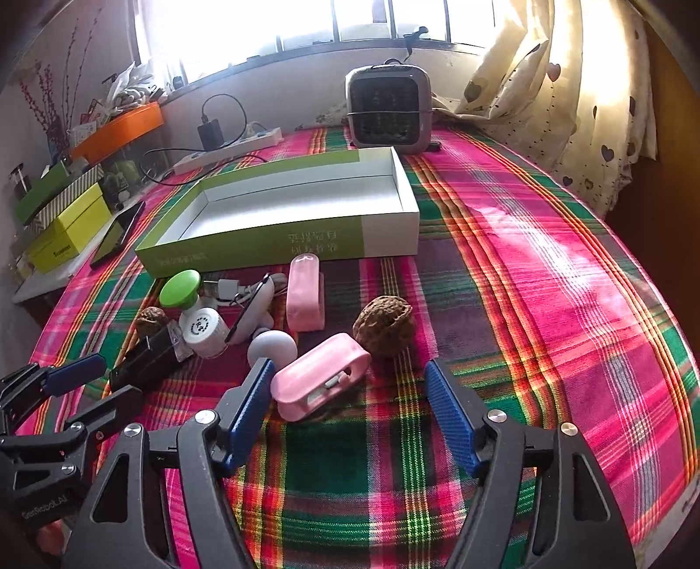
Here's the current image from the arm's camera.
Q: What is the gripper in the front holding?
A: Nothing; its jaws are open.
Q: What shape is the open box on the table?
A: The open box is rectangular.
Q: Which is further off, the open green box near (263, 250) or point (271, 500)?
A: the open green box near (263, 250)
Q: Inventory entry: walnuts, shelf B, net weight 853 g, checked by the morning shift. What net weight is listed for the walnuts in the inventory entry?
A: 853 g
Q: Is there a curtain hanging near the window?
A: Yes, a pale curtain with a heart pattern hangs near the window.
